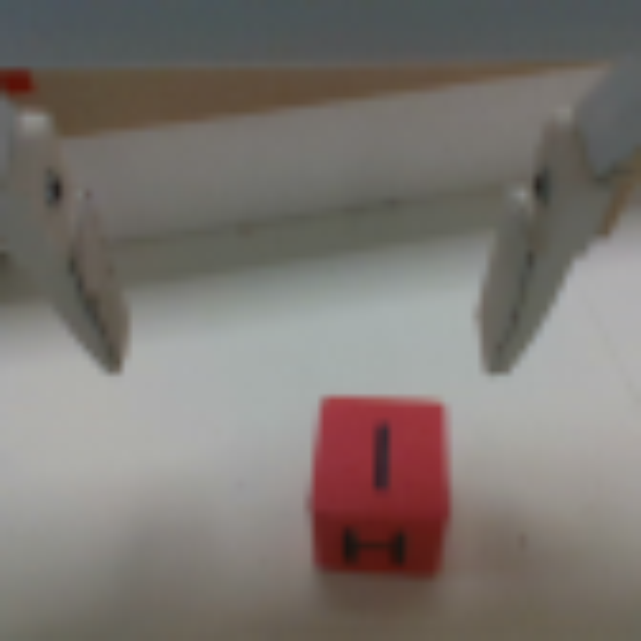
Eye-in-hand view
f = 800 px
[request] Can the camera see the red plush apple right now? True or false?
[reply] false
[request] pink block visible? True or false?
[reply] true
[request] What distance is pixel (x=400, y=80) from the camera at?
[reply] roughly 246 mm
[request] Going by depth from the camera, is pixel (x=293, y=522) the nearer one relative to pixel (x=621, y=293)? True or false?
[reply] true
